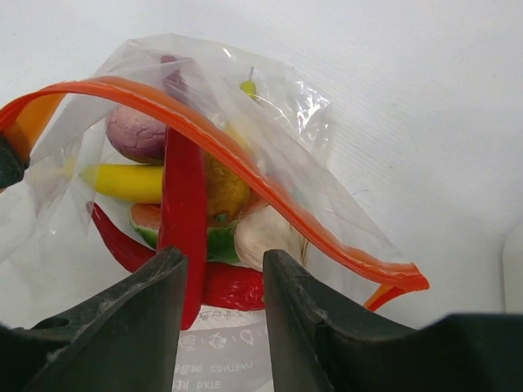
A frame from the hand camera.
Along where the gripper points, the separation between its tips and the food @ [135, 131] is 0.120 metres.
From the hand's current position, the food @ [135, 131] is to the left.
